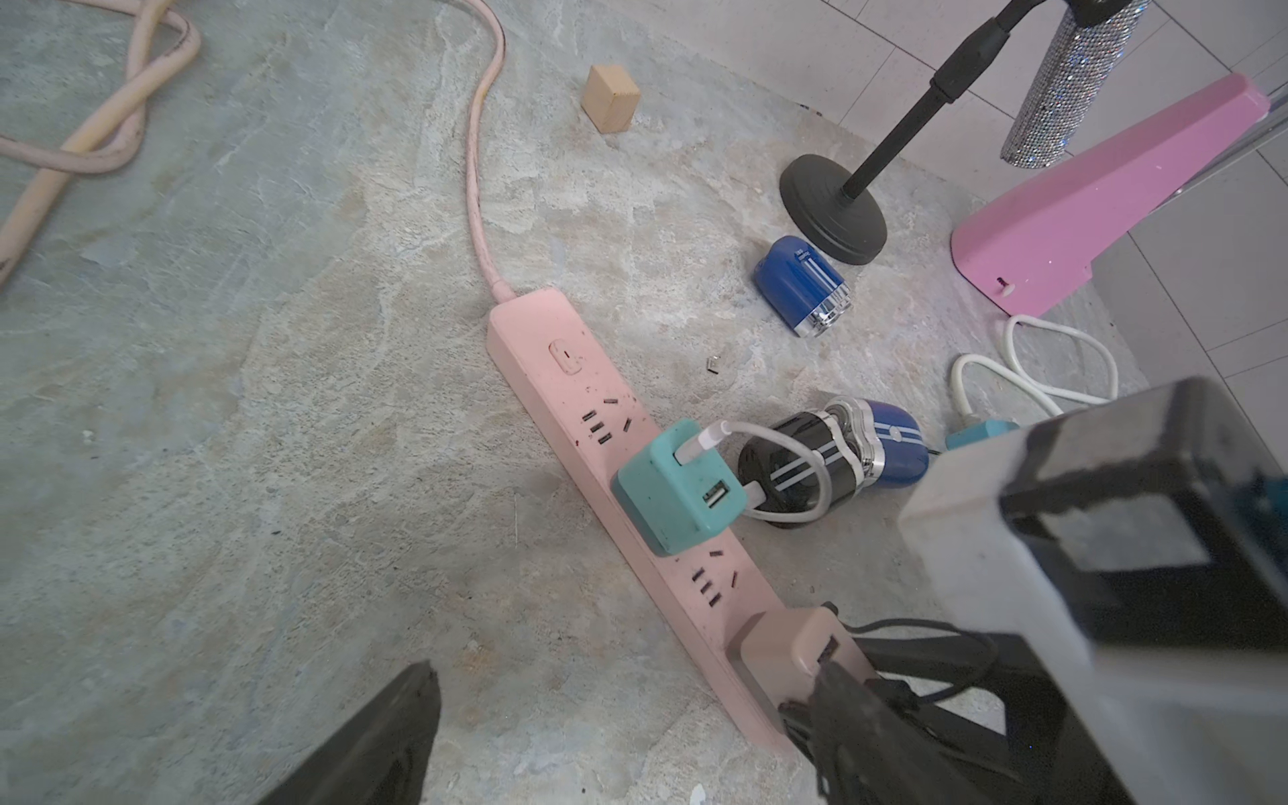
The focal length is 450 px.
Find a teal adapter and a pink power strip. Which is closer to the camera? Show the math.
Teal adapter: pixel (681, 501), depth ≈ 18.8 cm
Pink power strip: pixel (708, 588), depth ≈ 21.3 cm
Compare the depths: 18.8 < 21.3
Closer to the camera: teal adapter
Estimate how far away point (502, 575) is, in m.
0.197
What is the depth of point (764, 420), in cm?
29.3
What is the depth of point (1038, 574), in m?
0.078
